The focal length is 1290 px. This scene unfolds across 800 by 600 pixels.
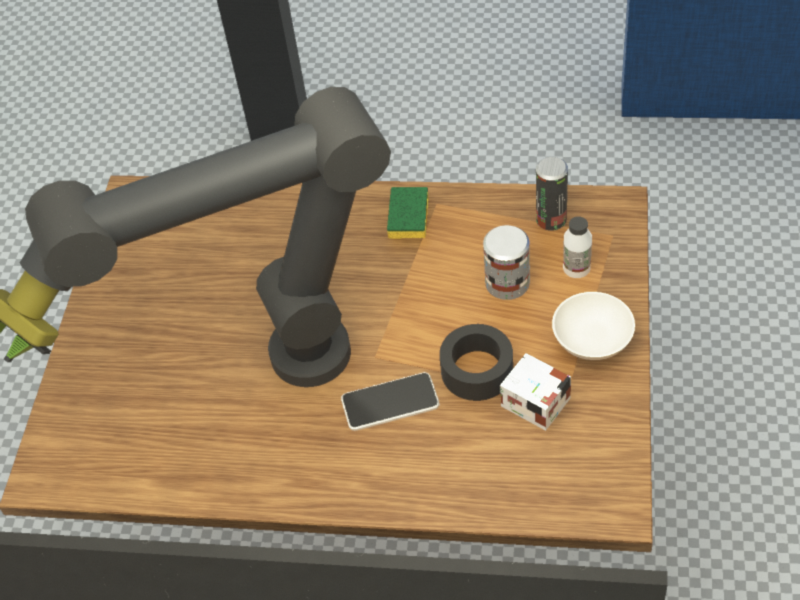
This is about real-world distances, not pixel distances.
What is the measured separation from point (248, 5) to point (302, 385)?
4.517 feet

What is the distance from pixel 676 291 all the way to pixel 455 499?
1320 millimetres

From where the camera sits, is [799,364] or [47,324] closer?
[47,324]

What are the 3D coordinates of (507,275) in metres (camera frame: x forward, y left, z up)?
(2.072, -0.173, 0.039)

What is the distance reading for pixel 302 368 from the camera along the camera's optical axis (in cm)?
203.4

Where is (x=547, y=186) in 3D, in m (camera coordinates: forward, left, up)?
(2.123, -0.243, 0.187)

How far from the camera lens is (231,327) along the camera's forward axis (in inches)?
84.32

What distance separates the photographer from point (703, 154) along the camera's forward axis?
10.888ft

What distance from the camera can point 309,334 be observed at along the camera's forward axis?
1.961 m

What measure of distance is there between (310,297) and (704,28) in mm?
1661

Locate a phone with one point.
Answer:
(389, 401)

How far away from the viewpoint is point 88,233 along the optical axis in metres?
1.698

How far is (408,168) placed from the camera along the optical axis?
3.376 metres

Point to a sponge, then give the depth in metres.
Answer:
[407,212], 2.234 metres

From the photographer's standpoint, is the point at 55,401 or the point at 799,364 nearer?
the point at 55,401

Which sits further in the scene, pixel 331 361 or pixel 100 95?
pixel 100 95

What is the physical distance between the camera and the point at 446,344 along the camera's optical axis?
2022 millimetres

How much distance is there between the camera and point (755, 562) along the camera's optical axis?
260.7 centimetres

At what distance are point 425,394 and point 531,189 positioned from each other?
0.473m
